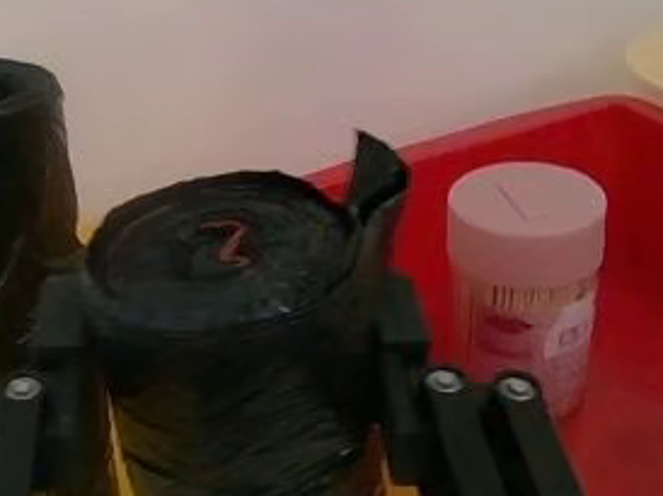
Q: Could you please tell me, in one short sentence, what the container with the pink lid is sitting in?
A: It is sitting in a red tray or bin.
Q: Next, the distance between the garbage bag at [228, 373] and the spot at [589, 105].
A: 0.334 meters
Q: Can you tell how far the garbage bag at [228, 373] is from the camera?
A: 0.154 meters
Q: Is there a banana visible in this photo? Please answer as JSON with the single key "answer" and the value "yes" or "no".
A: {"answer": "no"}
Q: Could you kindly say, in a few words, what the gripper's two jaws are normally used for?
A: Grasping and holding objects
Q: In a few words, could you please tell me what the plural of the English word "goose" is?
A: Geese
